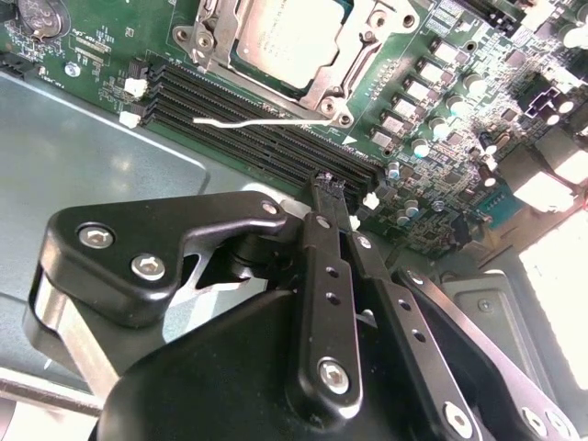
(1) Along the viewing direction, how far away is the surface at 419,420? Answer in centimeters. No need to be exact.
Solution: About 7 centimeters from the camera.
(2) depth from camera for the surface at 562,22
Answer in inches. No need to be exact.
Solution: I'd say 6 inches.
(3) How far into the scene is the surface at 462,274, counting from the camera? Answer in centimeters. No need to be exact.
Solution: Depth: 23 centimeters.
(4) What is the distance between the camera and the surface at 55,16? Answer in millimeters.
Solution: Roughly 177 millimeters.
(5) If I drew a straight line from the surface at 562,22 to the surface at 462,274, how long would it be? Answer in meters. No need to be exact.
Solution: That's roughly 0.14 meters.
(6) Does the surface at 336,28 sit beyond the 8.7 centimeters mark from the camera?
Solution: yes
